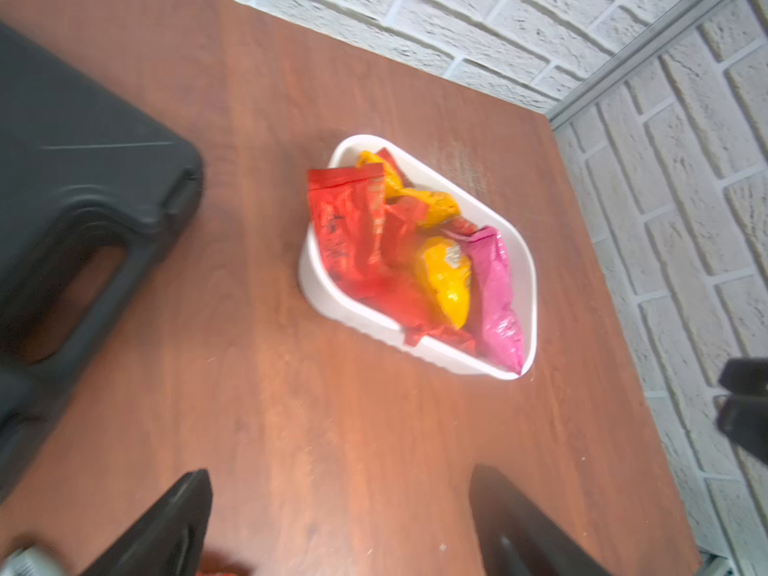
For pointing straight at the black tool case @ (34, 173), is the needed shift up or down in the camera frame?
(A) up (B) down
A
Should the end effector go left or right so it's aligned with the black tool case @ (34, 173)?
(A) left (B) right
A
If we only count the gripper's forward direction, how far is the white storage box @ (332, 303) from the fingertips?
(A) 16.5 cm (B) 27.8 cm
A
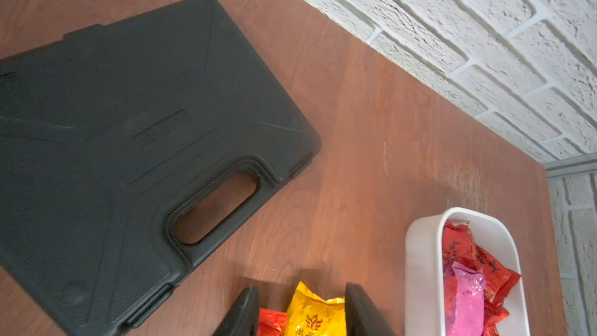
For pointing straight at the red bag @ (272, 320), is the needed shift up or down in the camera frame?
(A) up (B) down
B
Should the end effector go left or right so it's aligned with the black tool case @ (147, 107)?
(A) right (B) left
B
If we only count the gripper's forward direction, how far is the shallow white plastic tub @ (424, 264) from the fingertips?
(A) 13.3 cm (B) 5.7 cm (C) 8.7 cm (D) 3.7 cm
A
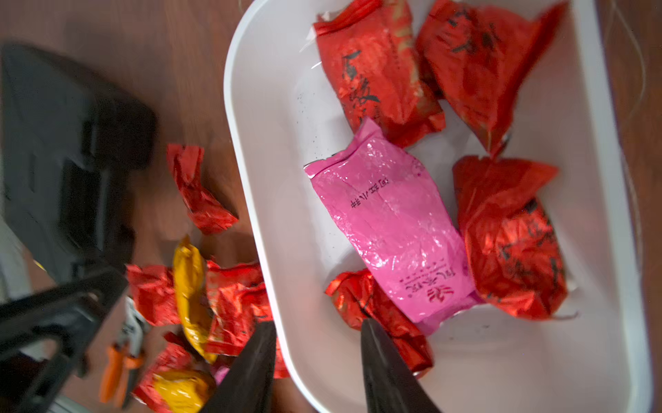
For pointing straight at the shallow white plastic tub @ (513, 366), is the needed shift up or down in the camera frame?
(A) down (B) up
A
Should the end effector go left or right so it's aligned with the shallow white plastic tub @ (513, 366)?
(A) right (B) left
A
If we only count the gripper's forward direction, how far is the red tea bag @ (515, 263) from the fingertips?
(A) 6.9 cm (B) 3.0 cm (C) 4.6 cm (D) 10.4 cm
B
